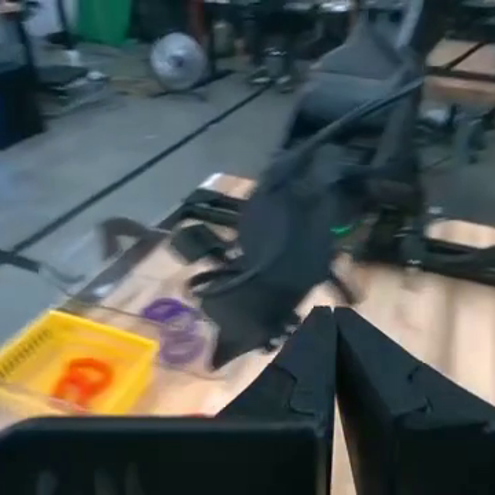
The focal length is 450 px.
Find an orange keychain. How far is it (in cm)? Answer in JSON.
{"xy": [85, 380], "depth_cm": 50.6}
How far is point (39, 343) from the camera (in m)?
0.513
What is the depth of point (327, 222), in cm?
25.3
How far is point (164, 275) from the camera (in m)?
0.685
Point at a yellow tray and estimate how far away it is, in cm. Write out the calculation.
Pixel: (21, 373)
Opposite edges: (0, 350), (142, 393)
Size in pixels = sqrt((142 - 0)**2 + (393 - 350)**2) = 148 px
True size ~ 15.9 cm
Depth = focal length * true size / size in pixels = 450 * 15.9 / 148 = 48.3 cm
